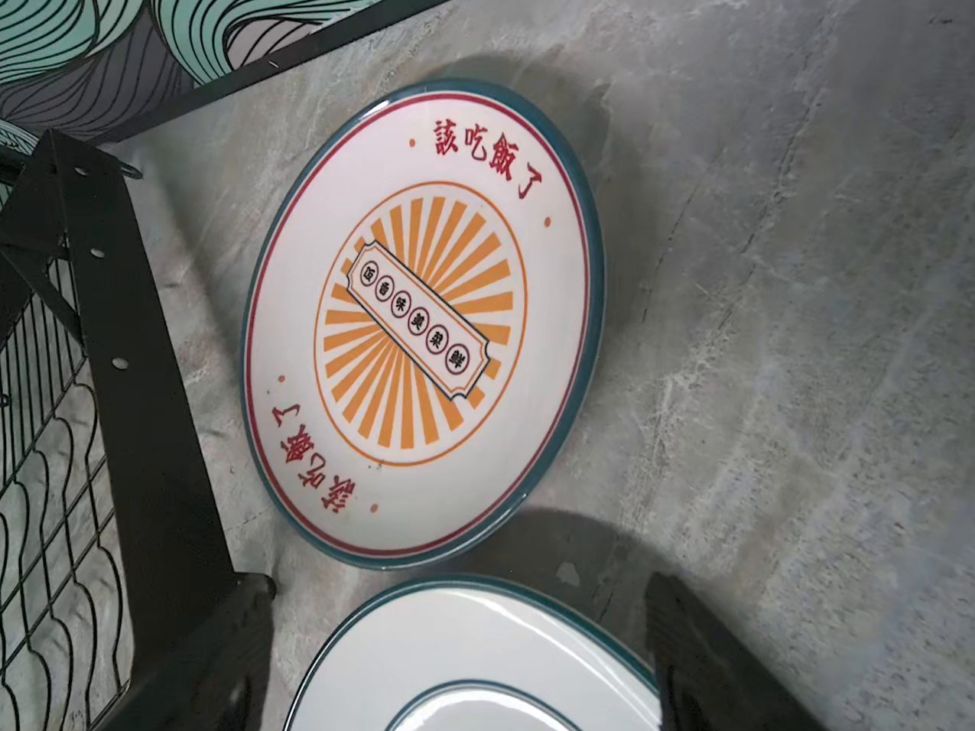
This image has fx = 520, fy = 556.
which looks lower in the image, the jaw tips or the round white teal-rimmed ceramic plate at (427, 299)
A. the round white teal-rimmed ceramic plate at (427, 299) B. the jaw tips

B. the jaw tips

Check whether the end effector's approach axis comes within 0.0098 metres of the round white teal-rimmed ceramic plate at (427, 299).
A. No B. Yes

A. No

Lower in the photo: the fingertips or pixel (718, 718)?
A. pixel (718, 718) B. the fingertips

A. pixel (718, 718)

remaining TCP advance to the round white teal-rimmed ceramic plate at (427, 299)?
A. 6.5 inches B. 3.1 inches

A. 6.5 inches

